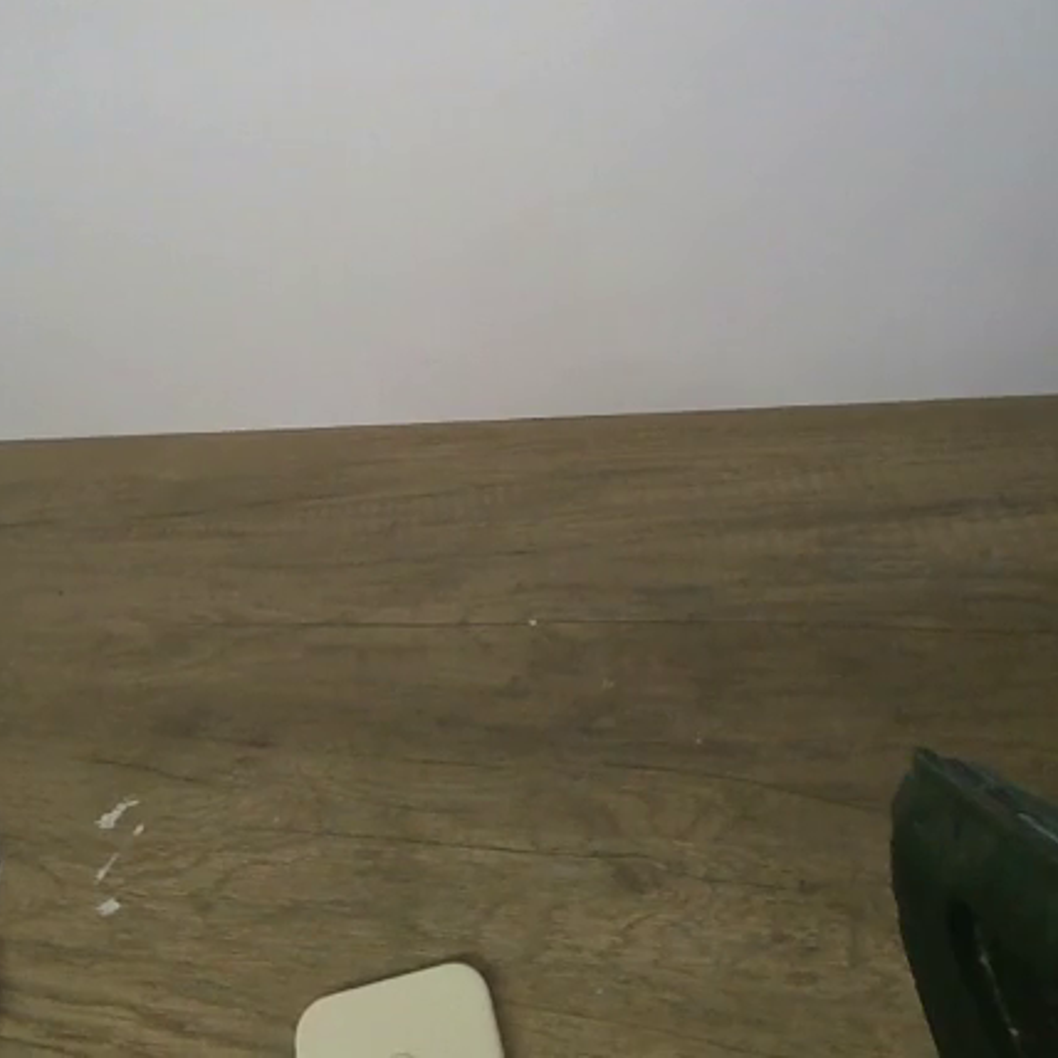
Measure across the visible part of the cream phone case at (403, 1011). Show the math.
Actual span ≈ 7.2 cm
Edge pixels: (307, 1011), (493, 1011)
Span in pixels = 493 - 307 = 186 px
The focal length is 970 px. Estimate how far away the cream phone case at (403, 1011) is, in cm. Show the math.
Distance from the camera = focal length × actual span / span in pixels = 970 × 7.2 / 186 = 37.5 cm
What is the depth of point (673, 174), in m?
0.503
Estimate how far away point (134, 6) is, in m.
0.482
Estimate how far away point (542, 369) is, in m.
0.602
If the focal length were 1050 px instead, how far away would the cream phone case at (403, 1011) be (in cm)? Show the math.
Distance from the camera = focal length × actual span / span in pixels = 1050 × 7.2 / 186 = 40.6 cm
